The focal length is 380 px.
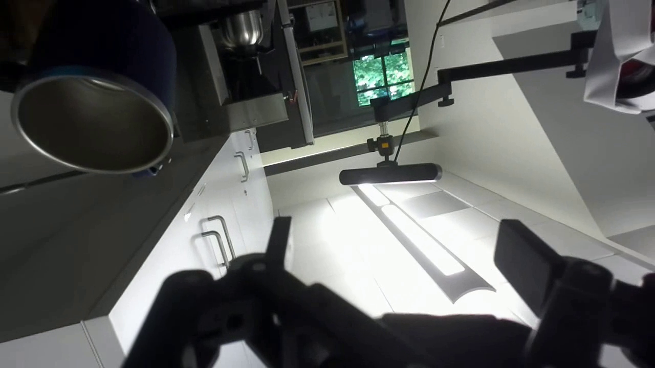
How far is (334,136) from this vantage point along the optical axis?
5.008 metres

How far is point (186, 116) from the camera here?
149.7 centimetres

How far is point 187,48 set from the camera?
4.744ft

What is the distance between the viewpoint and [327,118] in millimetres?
5707

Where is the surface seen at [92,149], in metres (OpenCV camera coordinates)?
(-0.172, -0.026, 0.276)

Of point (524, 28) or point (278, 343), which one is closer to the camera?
point (278, 343)

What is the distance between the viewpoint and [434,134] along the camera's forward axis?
15.329 ft

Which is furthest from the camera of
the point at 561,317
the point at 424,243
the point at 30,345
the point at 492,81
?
the point at 492,81

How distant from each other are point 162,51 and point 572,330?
28.6 cm

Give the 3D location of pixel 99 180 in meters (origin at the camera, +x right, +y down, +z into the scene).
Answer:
(-0.620, -0.013, 1.021)

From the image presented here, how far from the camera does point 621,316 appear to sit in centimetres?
11.3

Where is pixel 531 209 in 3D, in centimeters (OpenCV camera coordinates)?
(175.1, 20.6, 322.4)

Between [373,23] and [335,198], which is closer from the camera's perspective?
[335,198]

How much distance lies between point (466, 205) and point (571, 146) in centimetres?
101.5

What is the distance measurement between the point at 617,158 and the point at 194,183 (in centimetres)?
309.4

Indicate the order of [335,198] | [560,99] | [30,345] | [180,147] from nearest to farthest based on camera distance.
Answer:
[30,345]
[180,147]
[560,99]
[335,198]

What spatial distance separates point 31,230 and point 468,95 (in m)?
3.739

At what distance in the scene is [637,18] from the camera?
1.168ft

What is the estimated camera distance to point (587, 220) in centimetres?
267.5

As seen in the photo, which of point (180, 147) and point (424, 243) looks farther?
point (424, 243)

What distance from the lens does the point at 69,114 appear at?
274mm

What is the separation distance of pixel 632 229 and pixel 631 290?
3.196 meters

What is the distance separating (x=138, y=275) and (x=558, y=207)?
3219 mm
